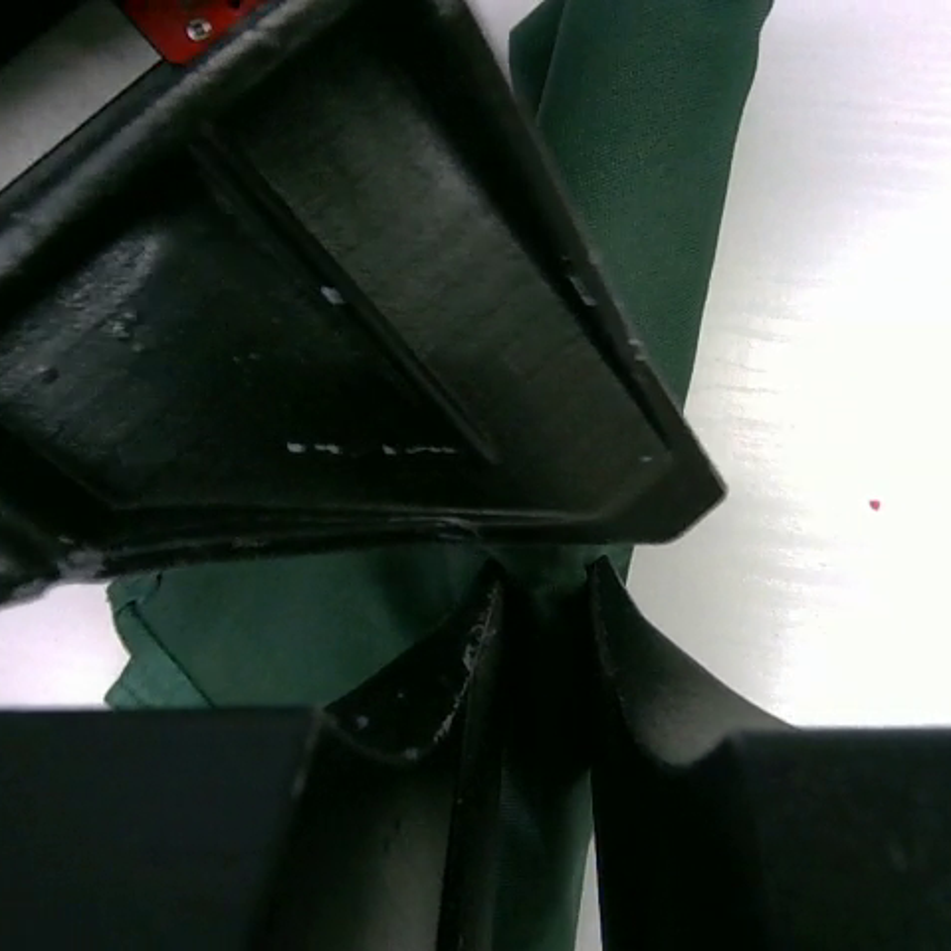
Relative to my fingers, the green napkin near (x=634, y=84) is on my right.
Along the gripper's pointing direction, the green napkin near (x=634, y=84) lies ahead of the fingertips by 6.2 cm.
